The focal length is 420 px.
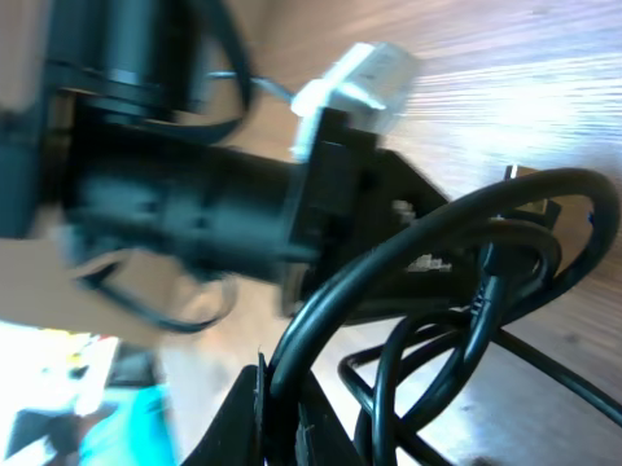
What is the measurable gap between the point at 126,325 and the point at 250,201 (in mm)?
711

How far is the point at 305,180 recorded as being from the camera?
0.147m

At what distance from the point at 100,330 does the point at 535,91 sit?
2.514 ft

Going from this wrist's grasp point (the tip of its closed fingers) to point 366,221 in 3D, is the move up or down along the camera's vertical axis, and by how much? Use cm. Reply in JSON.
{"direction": "up", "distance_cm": 3.9}

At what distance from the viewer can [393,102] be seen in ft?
0.641

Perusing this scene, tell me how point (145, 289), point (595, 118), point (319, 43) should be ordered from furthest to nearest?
1. point (145, 289)
2. point (319, 43)
3. point (595, 118)

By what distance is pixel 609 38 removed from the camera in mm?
217

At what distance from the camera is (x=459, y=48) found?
0.300 meters

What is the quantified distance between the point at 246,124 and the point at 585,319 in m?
0.531

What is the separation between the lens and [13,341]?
1997 mm

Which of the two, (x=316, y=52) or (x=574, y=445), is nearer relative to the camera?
(x=574, y=445)

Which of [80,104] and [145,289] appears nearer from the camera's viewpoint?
[80,104]

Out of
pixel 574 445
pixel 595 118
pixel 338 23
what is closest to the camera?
pixel 574 445

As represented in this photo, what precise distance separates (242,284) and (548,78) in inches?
15.24

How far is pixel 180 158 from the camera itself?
167 mm

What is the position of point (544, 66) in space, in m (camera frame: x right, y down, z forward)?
(0.130, -0.093, 0.243)

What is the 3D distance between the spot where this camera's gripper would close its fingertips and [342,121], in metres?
0.101

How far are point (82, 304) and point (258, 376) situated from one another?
75.2 centimetres

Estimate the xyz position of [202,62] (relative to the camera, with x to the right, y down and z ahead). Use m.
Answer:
(-0.046, -0.072, 0.175)

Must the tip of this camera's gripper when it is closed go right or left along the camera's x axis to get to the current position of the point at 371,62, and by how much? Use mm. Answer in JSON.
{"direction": "right", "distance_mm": 35}

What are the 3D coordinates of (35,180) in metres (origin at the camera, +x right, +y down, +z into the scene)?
(-0.102, -0.020, 0.148)

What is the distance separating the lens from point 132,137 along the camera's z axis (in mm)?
168

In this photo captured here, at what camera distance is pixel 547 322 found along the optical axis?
0.212m

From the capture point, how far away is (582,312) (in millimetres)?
200

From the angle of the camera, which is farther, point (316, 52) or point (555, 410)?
point (316, 52)

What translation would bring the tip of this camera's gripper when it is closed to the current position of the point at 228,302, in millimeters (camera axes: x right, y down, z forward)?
(-102, 56, 452)

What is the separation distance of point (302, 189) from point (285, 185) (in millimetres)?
20
